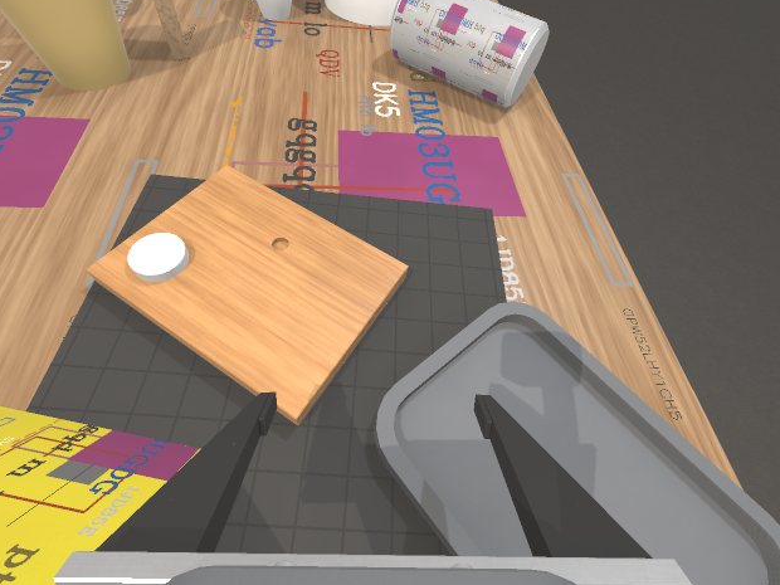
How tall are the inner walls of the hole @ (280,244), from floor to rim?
0.4 centimeters
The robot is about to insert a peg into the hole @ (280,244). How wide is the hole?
1.0 centimeters
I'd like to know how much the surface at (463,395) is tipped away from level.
0 deg
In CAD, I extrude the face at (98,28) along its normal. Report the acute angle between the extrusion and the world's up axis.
81 deg
